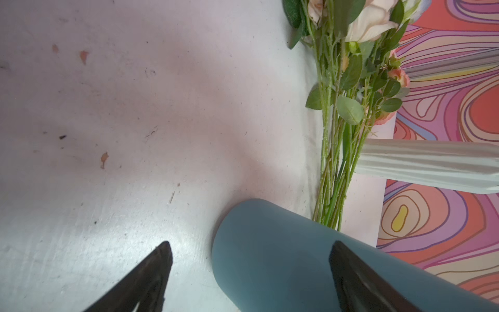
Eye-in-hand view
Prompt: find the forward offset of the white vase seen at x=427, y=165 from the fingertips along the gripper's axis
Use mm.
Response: 208 mm

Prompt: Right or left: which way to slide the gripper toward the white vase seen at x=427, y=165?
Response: right

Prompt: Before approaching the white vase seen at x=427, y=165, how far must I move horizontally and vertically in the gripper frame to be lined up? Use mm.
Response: 318 mm to the right, 71 mm down

